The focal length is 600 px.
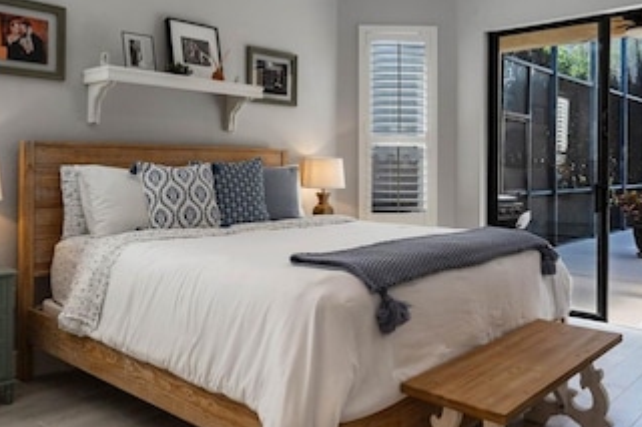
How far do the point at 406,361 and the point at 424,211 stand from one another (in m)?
3.24

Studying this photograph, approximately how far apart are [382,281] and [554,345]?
0.90 meters

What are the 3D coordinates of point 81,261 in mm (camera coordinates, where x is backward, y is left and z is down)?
(-2856, 1171, 231)

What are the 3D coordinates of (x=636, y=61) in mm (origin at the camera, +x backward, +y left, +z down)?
(-4974, -2553, -1249)

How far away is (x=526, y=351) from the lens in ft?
7.85

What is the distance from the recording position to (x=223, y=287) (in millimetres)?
2114

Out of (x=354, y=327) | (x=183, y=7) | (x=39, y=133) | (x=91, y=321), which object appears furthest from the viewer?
(x=183, y=7)

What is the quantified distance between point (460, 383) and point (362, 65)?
3.61 metres

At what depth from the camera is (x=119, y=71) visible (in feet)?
10.7

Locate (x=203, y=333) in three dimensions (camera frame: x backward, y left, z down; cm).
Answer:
(-214, 42, 43)

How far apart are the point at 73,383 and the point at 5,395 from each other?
14.4 inches

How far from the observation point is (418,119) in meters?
5.21

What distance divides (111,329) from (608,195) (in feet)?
12.6

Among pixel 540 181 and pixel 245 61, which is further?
pixel 540 181

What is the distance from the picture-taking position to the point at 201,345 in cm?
213

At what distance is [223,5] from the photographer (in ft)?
13.7

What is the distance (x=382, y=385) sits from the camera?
78.3 inches

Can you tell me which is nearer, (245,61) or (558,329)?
(558,329)

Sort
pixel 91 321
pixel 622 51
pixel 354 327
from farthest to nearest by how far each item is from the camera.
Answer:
pixel 622 51 > pixel 91 321 > pixel 354 327

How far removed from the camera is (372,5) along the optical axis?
5.13 m

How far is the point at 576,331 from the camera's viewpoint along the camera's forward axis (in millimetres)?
2668

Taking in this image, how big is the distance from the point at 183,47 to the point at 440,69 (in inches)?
93.5

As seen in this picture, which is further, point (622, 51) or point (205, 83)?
point (622, 51)
